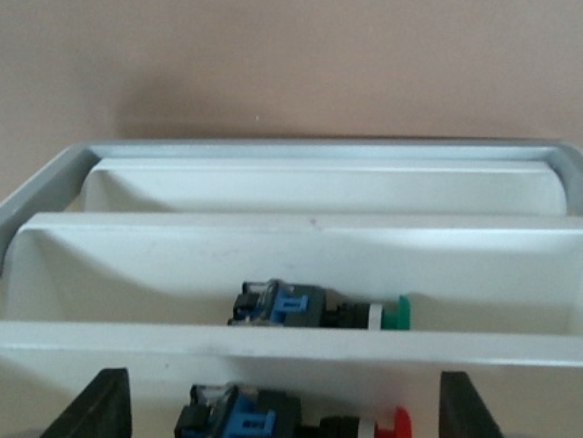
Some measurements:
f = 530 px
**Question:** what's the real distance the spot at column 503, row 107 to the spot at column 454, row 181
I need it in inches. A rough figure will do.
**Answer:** 2

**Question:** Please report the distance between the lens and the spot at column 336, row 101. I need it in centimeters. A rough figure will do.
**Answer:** 29

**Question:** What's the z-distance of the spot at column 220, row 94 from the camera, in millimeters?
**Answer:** 295

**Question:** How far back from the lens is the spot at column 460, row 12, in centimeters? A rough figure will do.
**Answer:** 25

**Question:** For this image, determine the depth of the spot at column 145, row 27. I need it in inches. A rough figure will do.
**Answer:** 11

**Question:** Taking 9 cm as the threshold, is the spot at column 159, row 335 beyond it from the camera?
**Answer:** Yes

